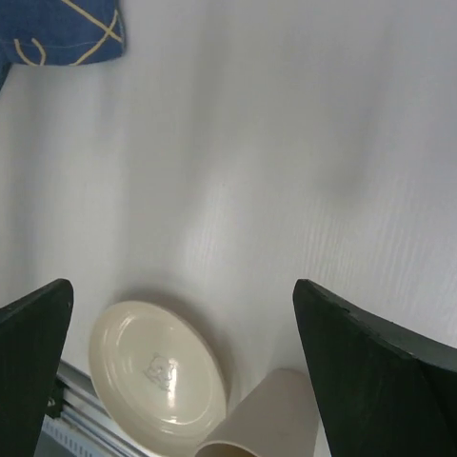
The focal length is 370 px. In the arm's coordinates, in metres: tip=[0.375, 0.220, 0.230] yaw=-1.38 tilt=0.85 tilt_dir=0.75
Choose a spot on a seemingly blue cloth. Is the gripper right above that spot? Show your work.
Seemingly blue cloth: at (31, 21)
Going straight down, the gripper lands at: (307, 218)
Error right in the picture ≈ -0.307 m
Error up in the picture ≈ 0.203 m
Picture right, in the arm's axes = (cos(yaw), sin(yaw)) = (cos(-1.38), sin(-1.38)) = (0.190, -0.982)
Picture up, in the arm's axes = (-sin(yaw), cos(yaw)) = (0.982, 0.190)
Move = error right × picture right + error up × picture up = -0.307 × (0.190, -0.982) + 0.203 × (0.982, 0.190) = (0.141, 0.340) m
Goal = tip + move = (0.375, 0.220) + (0.141, 0.340) = (0.516, 0.560) m
Length of the move = √(0.141² + 0.340²) = 0.368 m
Lined up (within 0.02 m)? 0.368 ≥ 0.02, so no
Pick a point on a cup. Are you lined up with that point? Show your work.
Cup: at (274, 421)
Going straight down, the gripper lands at: (307, 218)
Error right in the picture ≈ 0.003 m
Error up in the picture ≈ -0.149 m
Picture right, in the arm's axes = (cos(yaw), sin(yaw)) = (cos(-1.38), sin(-1.38)) = (0.190, -0.982)
Picture up, in the arm's axes = (-sin(yaw), cos(yaw)) = (0.982, 0.190)
Move = error right × picture right + error up × picture up = 0.003 × (0.190, -0.982) + (-0.149) × (0.982, 0.190) = (-0.146, -0.031) m
Goal = tip + move = (0.375, 0.220) + (-0.146, -0.031) = (0.229, 0.189) m
Length of the move = √((-0.146)² + (-0.031)²) = 0.149 m
Lined up (within 0.02 m)? 0.149 ≥ 0.02, so no
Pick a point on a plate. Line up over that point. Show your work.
Plate: at (154, 368)
Going straight down, the gripper lands at: (307, 218)
Error right in the picture ≈ -0.177 m
Error up in the picture ≈ -0.203 m
Picture right, in the arm's axes = (cos(yaw), sin(yaw)) = (cos(-1.38), sin(-1.38)) = (0.190, -0.982)
Picture up, in the arm's axes = (-sin(yaw), cos(yaw)) = (0.982, 0.190)
Move = error right × picture right + error up × picture up = -0.177 × (0.190, -0.982) + (-0.203) × (0.982, 0.190) = (-0.233, 0.135) m
Goal = tip + move = (0.375, 0.220) + (-0.233, 0.135) = (0.142, 0.355) m
Length of the move = √((-0.233)² + 0.135²) = 0.269 m
Lined up already (within 0.02 m)? 0.269 ≥ 0.02, so no
